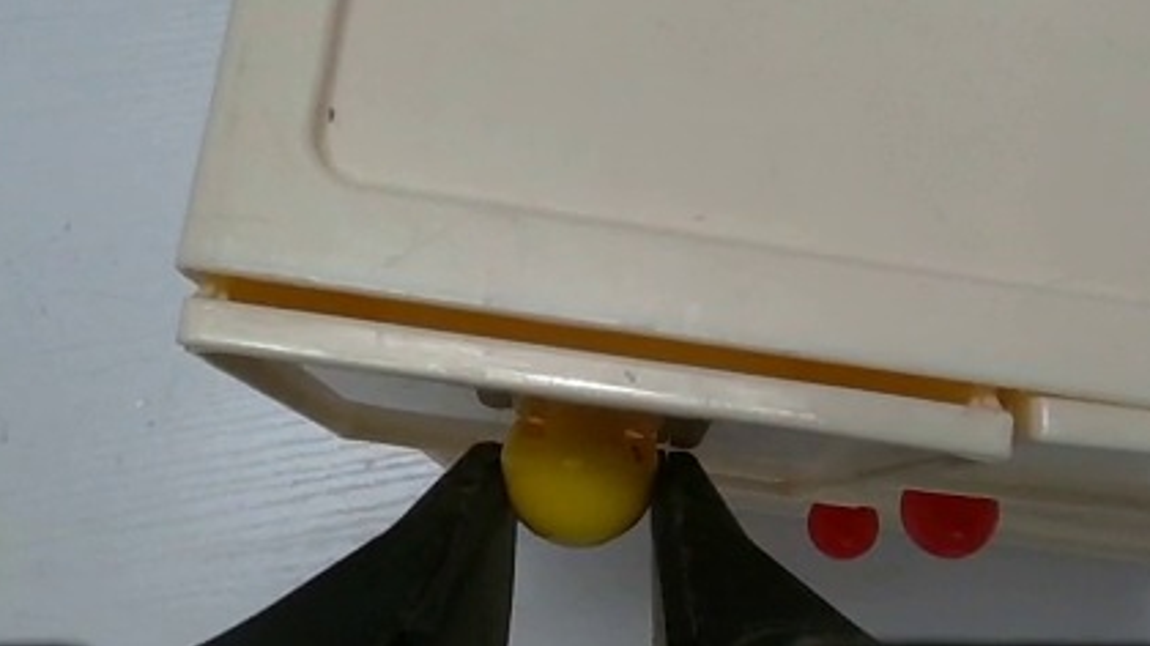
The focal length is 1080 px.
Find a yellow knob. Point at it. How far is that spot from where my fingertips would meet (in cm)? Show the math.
Where the fingertips would meet: at (584, 473), depth ≈ 14.9 cm
Yellow knob: at (579, 463), depth ≈ 12.8 cm
Ahead = object depth - fingertip depth = 12.8 - 14.9 = -2.1 cm
Right of the fingertips ≈ 0.0 cm
Down from the fingertips ≈ -0.4 cm
Straight-line distance = √(ahead² + right² + down²) = √((-2.1)² + 0.0² + (-0.4)²) = 2.1 cm
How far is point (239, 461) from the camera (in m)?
0.324
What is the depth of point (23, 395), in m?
0.323
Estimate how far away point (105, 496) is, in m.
0.320
